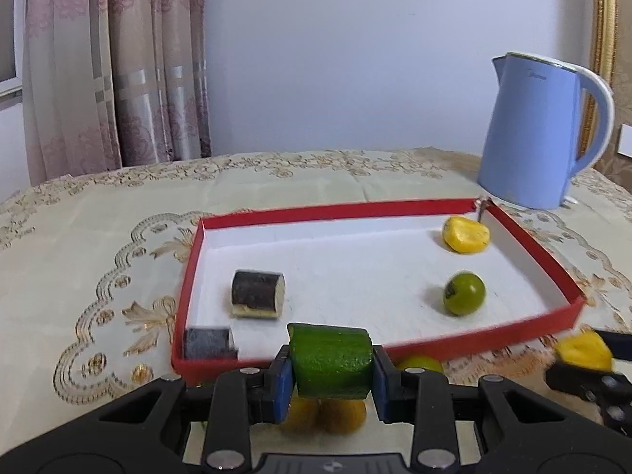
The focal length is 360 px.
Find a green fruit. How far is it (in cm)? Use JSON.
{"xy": [464, 291], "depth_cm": 26.2}
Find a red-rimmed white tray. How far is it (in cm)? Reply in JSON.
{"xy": [373, 265], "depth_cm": 33.3}
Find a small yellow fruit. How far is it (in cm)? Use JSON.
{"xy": [464, 235], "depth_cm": 34.4}
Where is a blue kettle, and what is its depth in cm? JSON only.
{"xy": [530, 161], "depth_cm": 45.5}
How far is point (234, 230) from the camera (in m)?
0.35
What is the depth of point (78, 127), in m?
0.66
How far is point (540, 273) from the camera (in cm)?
30.5
